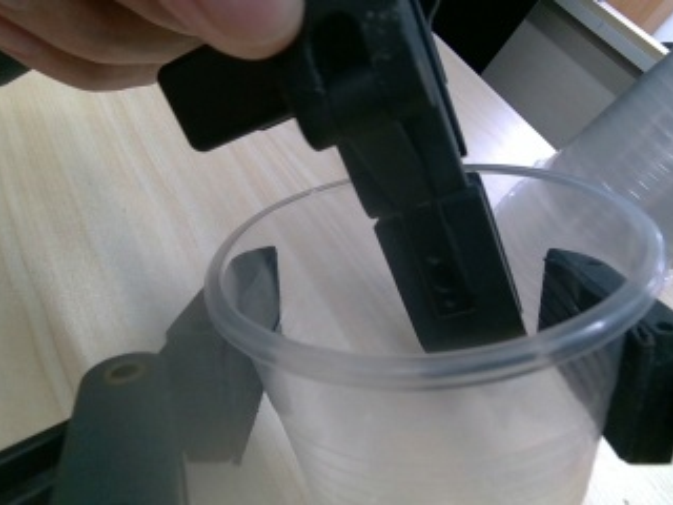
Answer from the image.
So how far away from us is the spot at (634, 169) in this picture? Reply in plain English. Measured from the camera, the spot at (634, 169) is 14.5 cm away.
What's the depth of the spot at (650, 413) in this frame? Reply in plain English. Looking through the camera, the spot at (650, 413) is about 6.8 cm away.
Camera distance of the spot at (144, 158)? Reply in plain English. From where the picture was taken, the spot at (144, 158) is about 22.6 cm away.
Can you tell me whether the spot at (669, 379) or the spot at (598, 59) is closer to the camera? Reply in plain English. The spot at (669, 379) and the spot at (598, 59) differ in depth, and the closer of them is the spot at (669, 379).
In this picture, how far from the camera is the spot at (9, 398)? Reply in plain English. The image puts the spot at (9, 398) at a depth of 13.9 cm.
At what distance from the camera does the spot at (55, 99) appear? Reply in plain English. The spot at (55, 99) lies at roughly 22.7 cm from the camera.
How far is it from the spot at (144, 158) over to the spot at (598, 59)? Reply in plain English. Straight-line distance, the spot at (144, 158) to the spot at (598, 59): 158.5 cm.
